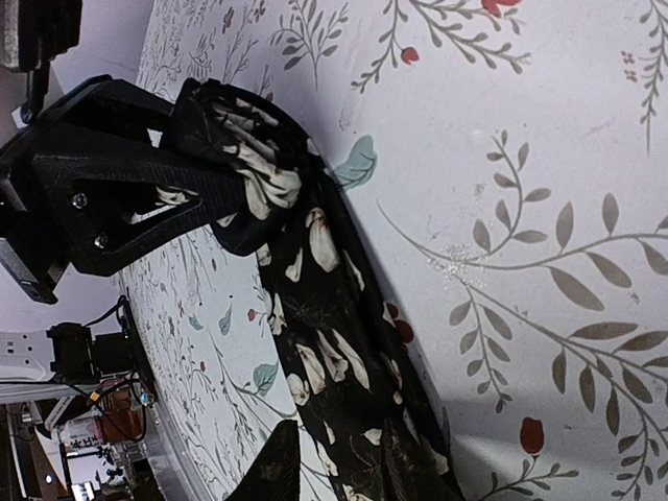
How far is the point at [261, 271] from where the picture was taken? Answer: Relative to the camera, the point at [261, 271] sits at a depth of 5 inches.
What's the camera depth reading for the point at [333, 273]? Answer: From the look of it, the point at [333, 273] is 4 inches from the camera.
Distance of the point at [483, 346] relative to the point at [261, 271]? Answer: Going straight from the point at [261, 271] to the point at [483, 346] covers 4 inches.
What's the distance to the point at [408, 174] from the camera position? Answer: In camera coordinates, the point at [408, 174] has a depth of 4 inches.
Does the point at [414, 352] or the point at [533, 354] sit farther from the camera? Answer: Of the point at [414, 352] and the point at [533, 354], the one with the larger depth is the point at [414, 352].
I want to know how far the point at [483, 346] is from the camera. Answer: Seen from the camera, the point at [483, 346] lies at a depth of 3 inches.
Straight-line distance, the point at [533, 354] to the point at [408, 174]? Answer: The direct distance between the point at [533, 354] and the point at [408, 174] works out to 2 inches.
